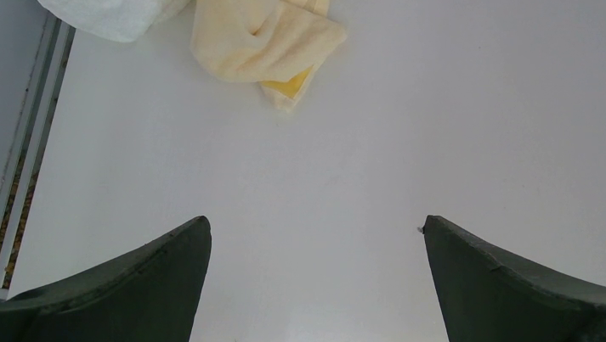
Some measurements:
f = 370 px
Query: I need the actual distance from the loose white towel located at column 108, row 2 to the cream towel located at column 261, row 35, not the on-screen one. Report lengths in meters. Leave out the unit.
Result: 0.173
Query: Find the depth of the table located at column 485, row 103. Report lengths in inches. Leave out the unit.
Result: 15.7
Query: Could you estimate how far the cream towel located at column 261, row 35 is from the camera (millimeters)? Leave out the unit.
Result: 349
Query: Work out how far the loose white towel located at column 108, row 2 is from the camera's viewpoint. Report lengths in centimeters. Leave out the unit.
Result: 39.0
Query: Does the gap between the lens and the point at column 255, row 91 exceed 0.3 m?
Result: Yes
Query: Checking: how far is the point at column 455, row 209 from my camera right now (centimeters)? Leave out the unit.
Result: 38.3
